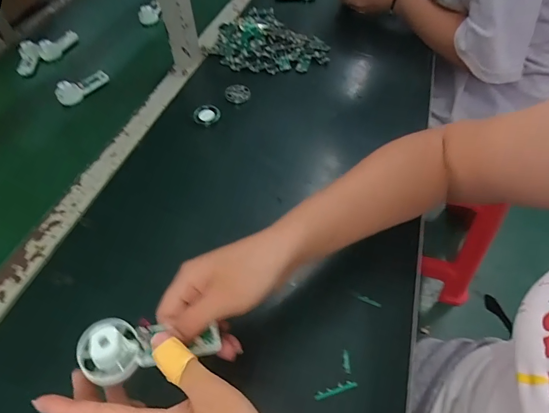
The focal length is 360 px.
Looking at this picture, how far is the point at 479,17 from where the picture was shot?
552 mm

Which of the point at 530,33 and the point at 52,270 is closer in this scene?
the point at 52,270

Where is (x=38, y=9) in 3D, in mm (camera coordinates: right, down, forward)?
(-581, -483, 861)

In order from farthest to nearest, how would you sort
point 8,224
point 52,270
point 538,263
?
point 538,263 > point 8,224 > point 52,270

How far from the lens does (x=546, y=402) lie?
19.4 centimetres

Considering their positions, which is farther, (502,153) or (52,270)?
(52,270)

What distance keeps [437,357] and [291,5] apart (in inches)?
29.68

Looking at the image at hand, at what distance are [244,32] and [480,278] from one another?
1.031 meters

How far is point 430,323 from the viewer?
1153 millimetres

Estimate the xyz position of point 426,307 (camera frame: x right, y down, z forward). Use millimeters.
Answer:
(475, 317, 1155)

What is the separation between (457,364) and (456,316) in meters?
0.796

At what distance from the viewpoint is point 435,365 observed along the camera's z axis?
46.3 centimetres

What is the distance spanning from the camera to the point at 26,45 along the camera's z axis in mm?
685

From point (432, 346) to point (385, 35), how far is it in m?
0.555

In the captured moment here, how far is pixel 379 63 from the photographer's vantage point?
0.644m

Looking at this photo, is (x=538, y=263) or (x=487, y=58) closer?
(x=487, y=58)

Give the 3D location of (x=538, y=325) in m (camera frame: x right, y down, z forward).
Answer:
(0.152, 0.069, 0.215)

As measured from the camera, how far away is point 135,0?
110.5cm

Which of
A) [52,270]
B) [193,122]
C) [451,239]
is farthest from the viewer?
[451,239]

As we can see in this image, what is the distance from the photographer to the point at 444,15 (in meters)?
0.627

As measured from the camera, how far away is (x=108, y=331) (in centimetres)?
23.3

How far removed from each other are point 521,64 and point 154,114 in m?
0.594

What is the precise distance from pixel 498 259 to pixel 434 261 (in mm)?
262
